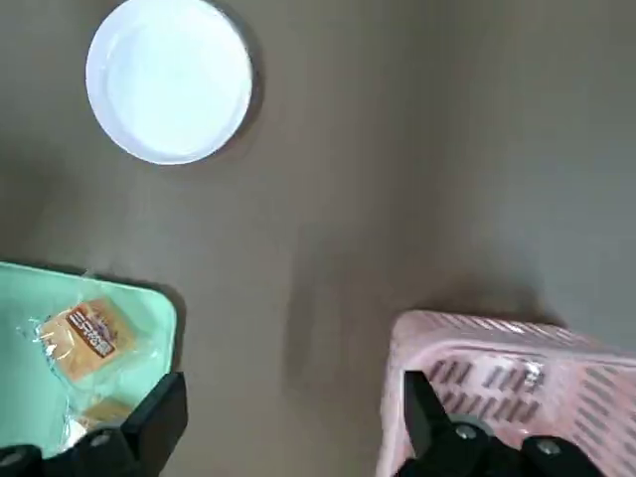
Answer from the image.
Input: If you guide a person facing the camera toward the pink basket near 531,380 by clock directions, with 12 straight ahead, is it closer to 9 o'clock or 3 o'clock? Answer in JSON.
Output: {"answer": "9 o'clock"}
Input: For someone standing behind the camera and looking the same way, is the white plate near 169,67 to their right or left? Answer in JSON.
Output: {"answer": "left"}
